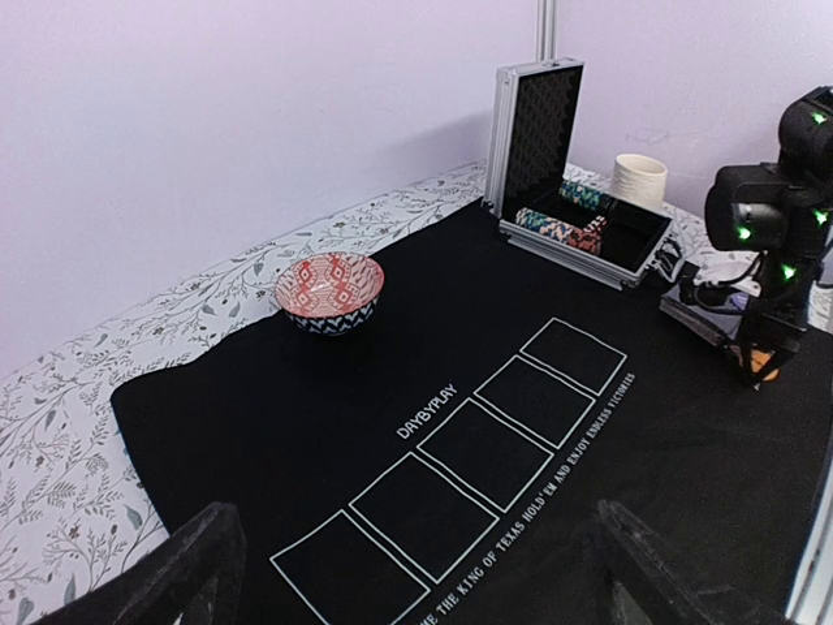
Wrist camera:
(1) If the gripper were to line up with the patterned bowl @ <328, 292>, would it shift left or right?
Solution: left
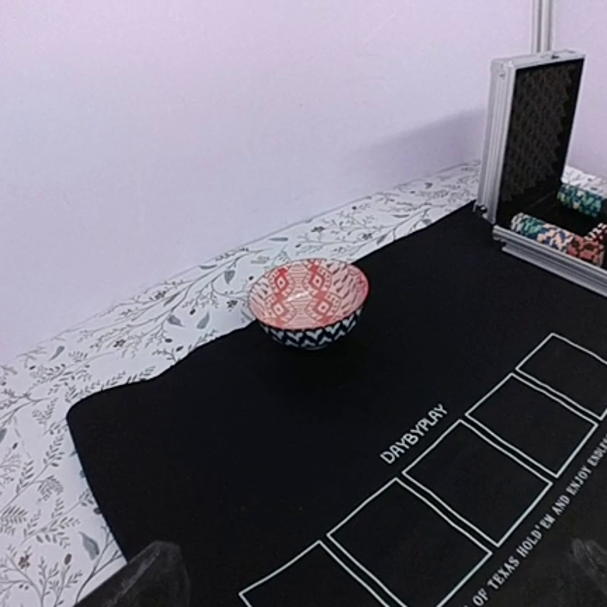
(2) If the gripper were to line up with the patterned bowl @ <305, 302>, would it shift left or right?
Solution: left
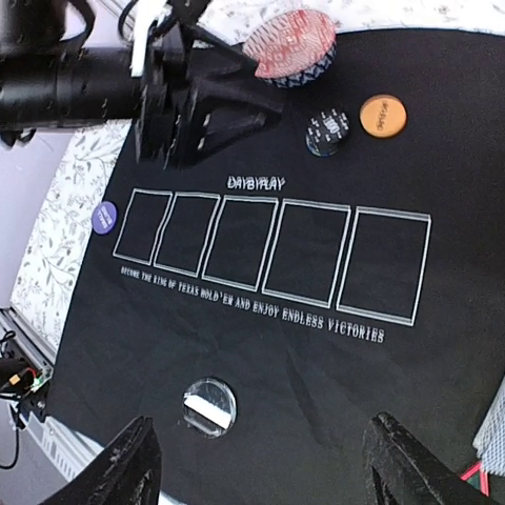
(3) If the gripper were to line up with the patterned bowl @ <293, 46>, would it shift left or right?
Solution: right
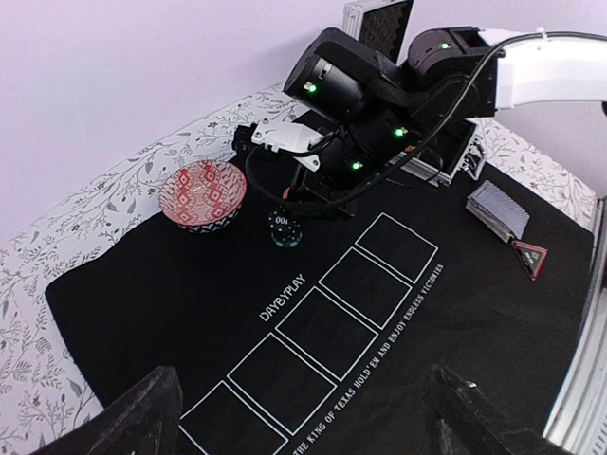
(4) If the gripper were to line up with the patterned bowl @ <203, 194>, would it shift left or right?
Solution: left
